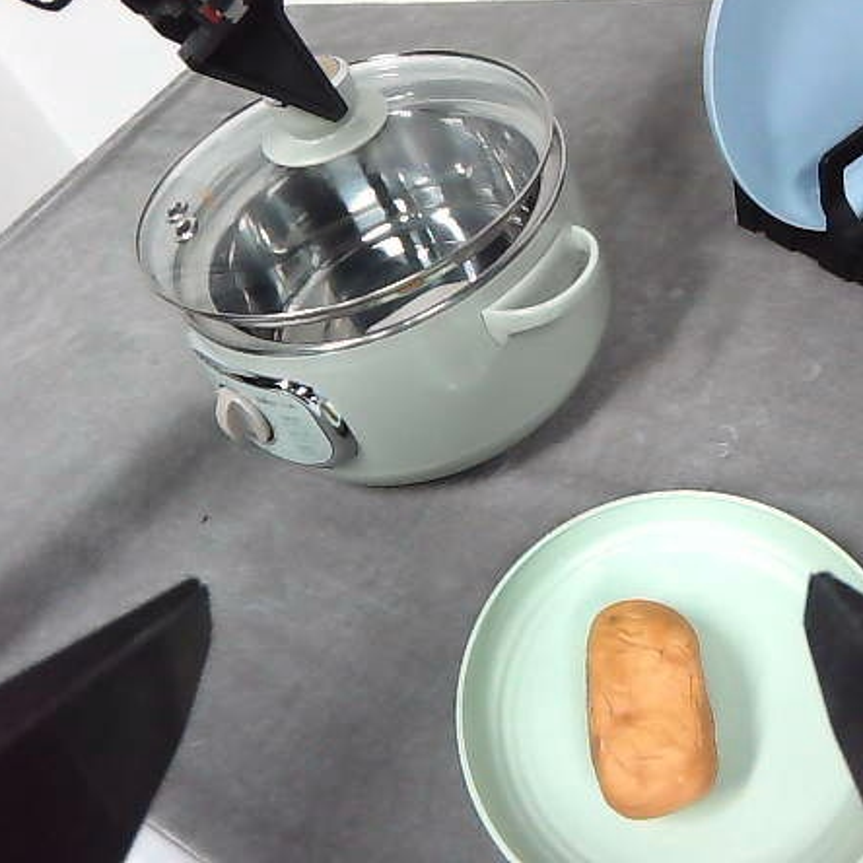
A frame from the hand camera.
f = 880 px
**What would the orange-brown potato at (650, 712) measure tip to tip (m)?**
0.087 m

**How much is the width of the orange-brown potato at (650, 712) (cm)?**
4.8 cm

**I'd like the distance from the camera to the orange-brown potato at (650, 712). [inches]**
14.0 in

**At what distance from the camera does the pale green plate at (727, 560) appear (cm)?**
43.6 cm

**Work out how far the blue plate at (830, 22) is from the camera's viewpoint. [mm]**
527 mm

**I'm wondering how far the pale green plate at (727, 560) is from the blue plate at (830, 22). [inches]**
12.9 in

